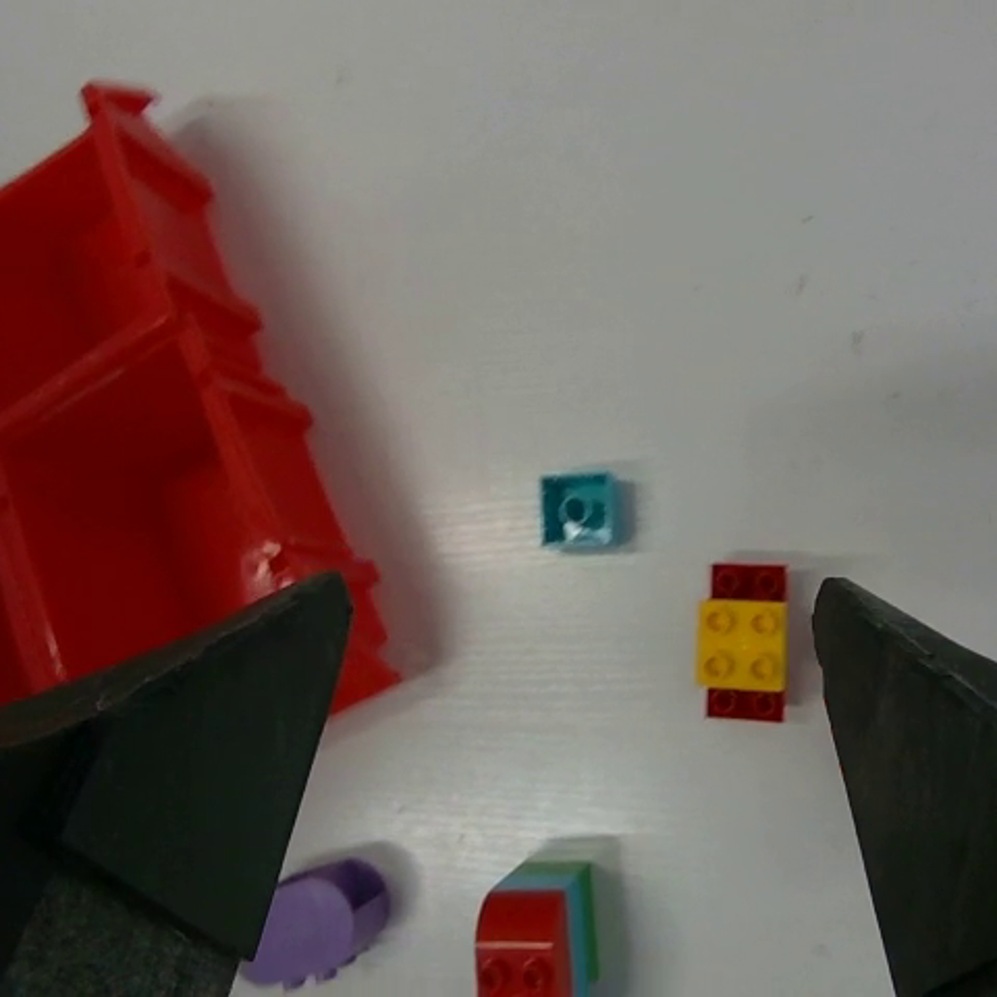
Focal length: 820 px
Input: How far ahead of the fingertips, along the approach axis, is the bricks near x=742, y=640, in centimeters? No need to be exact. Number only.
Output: 8
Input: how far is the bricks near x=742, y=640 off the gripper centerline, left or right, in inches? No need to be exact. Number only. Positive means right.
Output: 2
